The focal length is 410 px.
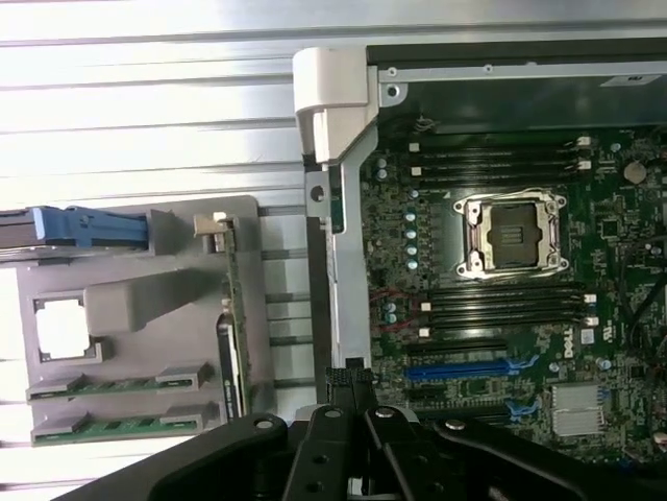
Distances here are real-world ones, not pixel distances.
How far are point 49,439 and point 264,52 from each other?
386mm

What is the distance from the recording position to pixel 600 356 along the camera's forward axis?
0.369 m

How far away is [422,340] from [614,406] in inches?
7.46

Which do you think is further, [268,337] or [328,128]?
[268,337]

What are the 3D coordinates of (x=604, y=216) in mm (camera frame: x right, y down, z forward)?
(246, -35, 367)

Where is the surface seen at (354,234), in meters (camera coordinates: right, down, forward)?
(0.012, -0.011, 0.224)

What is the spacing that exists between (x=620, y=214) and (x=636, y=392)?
164 mm

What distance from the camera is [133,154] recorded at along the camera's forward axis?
370mm

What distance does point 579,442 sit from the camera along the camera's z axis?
37.2 centimetres

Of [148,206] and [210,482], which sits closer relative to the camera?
[210,482]

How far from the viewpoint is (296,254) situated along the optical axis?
1.239ft

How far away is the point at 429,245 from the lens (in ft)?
1.179

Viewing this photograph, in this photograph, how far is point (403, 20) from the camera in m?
0.372

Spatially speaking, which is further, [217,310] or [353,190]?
[217,310]

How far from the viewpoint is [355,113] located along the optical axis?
0.210 metres

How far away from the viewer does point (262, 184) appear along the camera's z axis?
375 mm

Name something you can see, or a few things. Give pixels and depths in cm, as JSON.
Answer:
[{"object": "ram", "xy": [115, 383], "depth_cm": 35.9}]

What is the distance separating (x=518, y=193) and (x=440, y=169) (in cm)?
7.3
